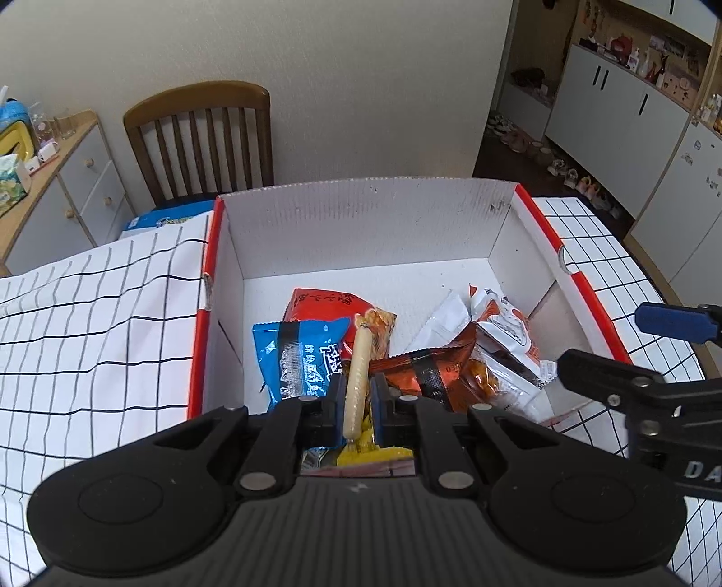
ok so the spot at pixel (x=529, y=341) and the spot at pixel (x=273, y=294), which one is further away from the camera in this shot The spot at pixel (x=273, y=294)
ok so the spot at pixel (x=275, y=80) and the spot at pixel (x=513, y=351), which one is further away from the camera in this shot The spot at pixel (x=275, y=80)
Say whether the spot at pixel (x=591, y=190) is located less than 4000 mm from the camera that shot this. Yep
What distance separates the spot at pixel (x=556, y=65) from the spot at pixel (x=581, y=157) in millimetres? Approximately 836 mm
